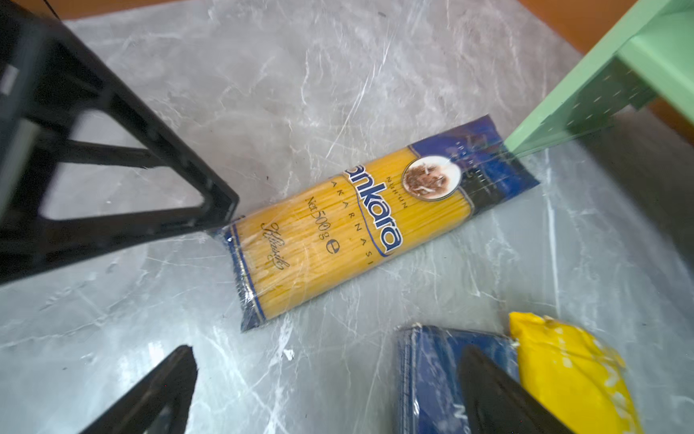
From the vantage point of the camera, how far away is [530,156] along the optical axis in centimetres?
29.8

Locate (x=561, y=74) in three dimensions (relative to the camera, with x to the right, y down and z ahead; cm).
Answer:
(28.1, -17.6, 36.5)

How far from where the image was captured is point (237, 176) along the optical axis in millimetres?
232

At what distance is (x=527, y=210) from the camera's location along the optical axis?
0.268 meters

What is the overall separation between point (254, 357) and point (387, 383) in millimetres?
92

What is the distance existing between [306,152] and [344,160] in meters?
0.037

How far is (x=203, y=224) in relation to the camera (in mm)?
110

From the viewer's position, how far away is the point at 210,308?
18.9 cm

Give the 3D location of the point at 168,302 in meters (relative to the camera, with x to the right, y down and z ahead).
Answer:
(-0.127, 0.057, 0.186)

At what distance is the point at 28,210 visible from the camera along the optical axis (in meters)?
0.065

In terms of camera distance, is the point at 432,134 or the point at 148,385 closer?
the point at 148,385

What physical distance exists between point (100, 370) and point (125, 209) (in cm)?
10.7

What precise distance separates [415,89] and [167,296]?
308mm

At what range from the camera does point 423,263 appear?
22.9cm

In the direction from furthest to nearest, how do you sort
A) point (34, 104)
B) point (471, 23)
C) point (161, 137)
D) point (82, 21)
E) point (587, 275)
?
1. point (471, 23)
2. point (82, 21)
3. point (587, 275)
4. point (161, 137)
5. point (34, 104)

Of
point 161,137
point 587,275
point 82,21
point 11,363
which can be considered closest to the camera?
point 161,137

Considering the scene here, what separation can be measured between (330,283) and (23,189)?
0.151m

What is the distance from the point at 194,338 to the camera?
180 millimetres

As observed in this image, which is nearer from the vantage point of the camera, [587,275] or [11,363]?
[11,363]

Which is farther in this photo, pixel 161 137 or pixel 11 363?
pixel 11 363

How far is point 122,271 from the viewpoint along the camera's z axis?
0.617 ft

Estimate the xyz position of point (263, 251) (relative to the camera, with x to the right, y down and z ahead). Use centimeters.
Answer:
(-5.6, 2.1, 17.7)

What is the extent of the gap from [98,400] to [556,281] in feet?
1.128
